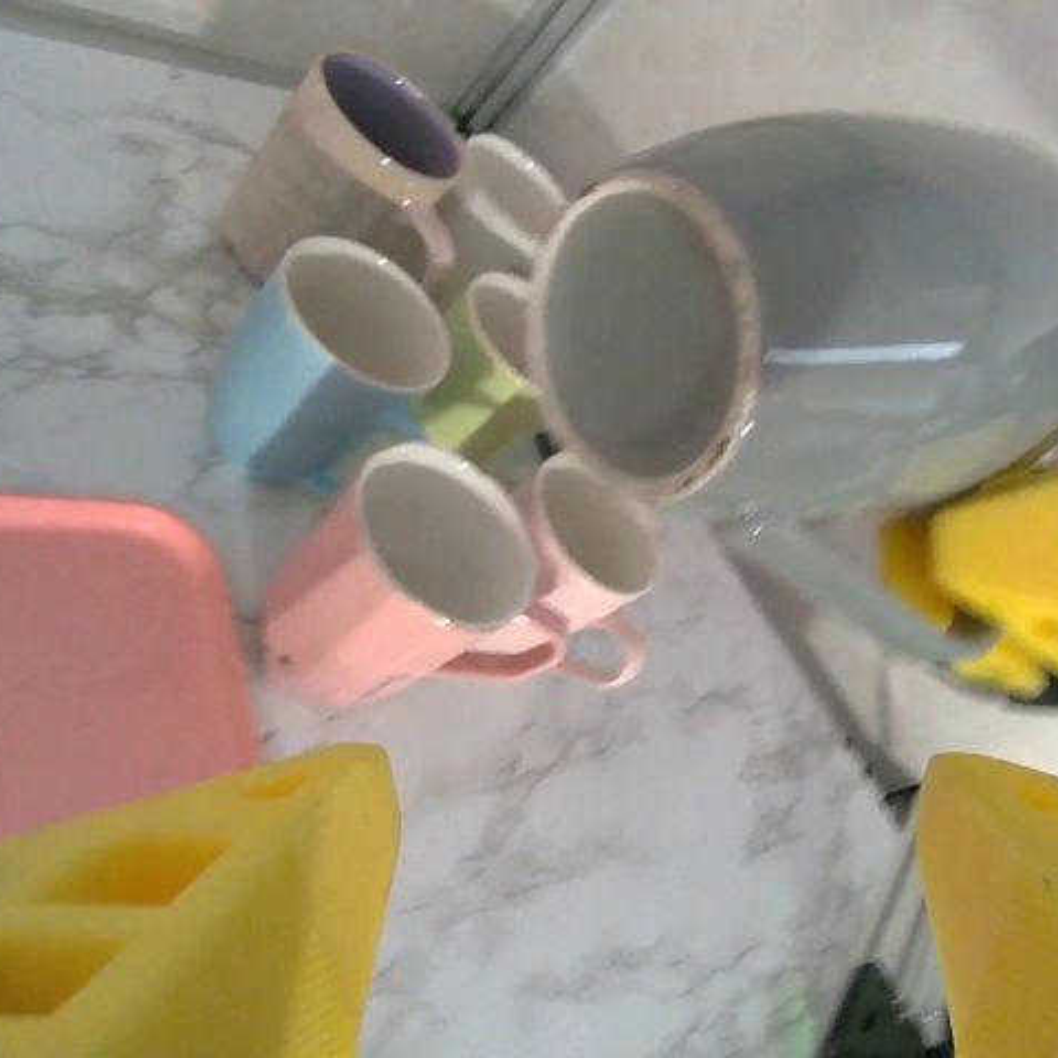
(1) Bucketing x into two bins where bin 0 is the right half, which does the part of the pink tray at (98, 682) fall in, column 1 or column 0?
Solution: Column 1
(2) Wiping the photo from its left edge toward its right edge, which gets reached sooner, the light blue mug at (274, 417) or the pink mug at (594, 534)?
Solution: The light blue mug
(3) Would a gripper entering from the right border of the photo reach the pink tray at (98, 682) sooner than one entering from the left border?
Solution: No
